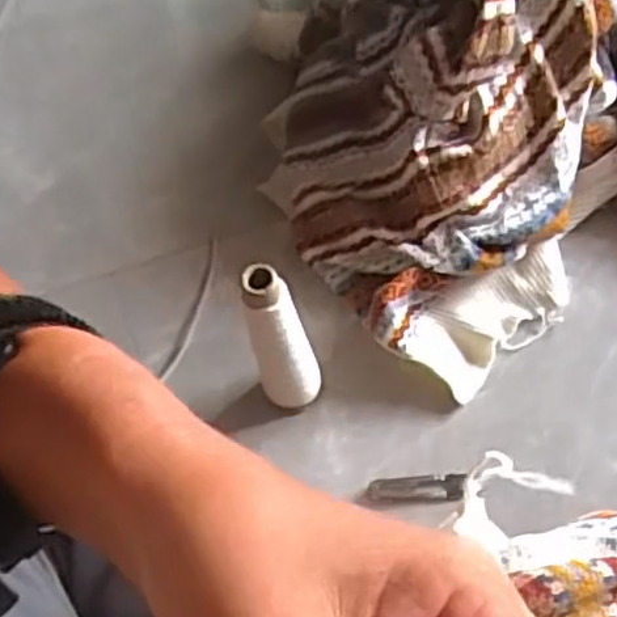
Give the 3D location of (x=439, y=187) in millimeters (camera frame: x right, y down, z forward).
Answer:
(127, -111, 836)

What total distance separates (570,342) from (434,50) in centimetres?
29.3

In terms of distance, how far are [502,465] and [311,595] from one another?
0.11 m

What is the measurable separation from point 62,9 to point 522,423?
74.5cm

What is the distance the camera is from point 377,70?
88.1cm

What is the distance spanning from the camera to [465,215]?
84.6 cm

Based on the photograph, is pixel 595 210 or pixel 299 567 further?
pixel 595 210

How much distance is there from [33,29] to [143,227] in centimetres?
31.0

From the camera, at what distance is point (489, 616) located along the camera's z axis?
0.19m

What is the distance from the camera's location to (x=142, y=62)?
109.9cm

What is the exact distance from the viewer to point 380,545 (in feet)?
0.66

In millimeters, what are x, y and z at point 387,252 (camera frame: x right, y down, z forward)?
(79, -52, 859)

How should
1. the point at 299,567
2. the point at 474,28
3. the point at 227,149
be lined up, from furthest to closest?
the point at 227,149 → the point at 474,28 → the point at 299,567

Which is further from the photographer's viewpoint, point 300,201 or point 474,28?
point 300,201

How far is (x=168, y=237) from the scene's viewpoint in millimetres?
958

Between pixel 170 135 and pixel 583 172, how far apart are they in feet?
1.48

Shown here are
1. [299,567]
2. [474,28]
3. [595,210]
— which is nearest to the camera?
[299,567]

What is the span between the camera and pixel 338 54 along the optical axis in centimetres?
94.1

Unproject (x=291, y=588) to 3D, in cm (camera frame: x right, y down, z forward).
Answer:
(-0.4, 6.3, 19.1)

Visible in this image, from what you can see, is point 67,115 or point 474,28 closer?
point 474,28

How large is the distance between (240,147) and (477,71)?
11.73 inches

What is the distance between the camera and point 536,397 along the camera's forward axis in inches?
31.17

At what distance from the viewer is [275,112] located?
3.272 feet
